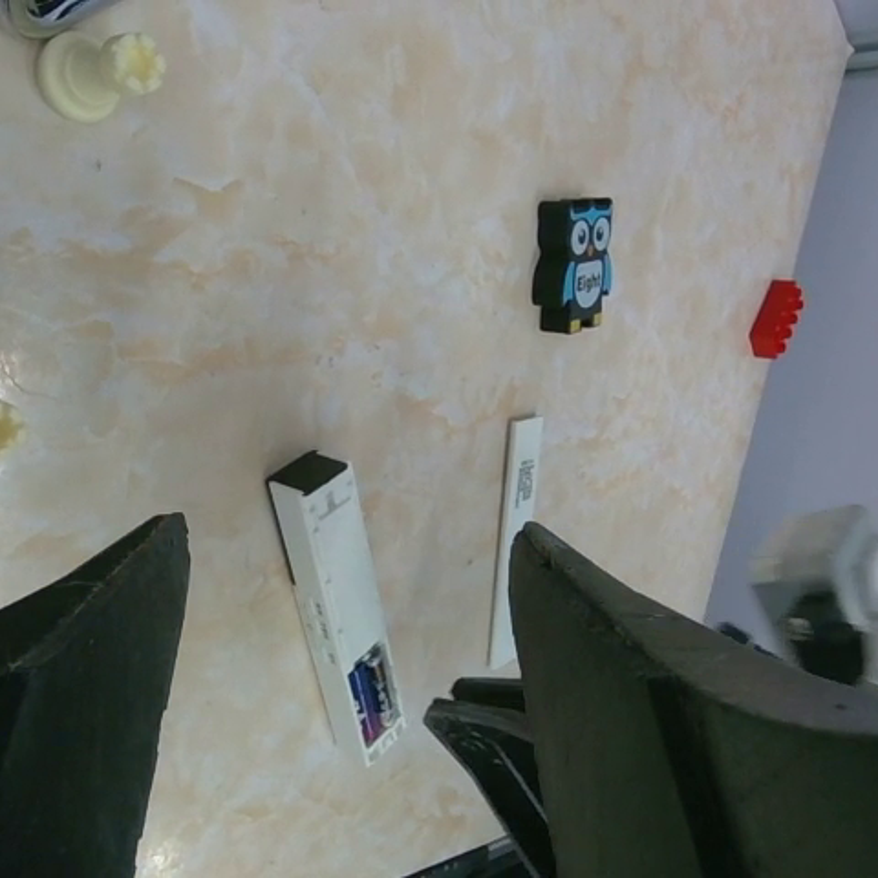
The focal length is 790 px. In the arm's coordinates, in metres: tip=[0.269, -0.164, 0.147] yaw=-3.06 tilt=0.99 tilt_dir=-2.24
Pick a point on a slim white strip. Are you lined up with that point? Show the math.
Slim white strip: pixel (525, 430)
Where the gripper would land, going straight down: (24, 436)
Error right in the image ≈ 0.280 m
Error up in the image ≈ -0.038 m
Image right, in the arm's axes = (cos(yaw), sin(yaw)) = (cos(-3.06), sin(-3.06)) = (-0.997, -0.082)
Image up, in the arm's axes = (-sin(yaw), cos(yaw)) = (0.082, -0.997)
Move = error right · image right + error up · image up = 0.280 · (-0.997, -0.082) + (-0.038) · (0.082, -0.997) = (-0.282, 0.015) m
Goal = tip + move = (0.269, -0.164) + (-0.282, 0.015) = (-0.013, -0.149) m
Length of the move = √((-0.282)² + 0.015²) = 0.282 m
Lined up (within 0.02 m)? 0.282 ≥ 0.02, so no
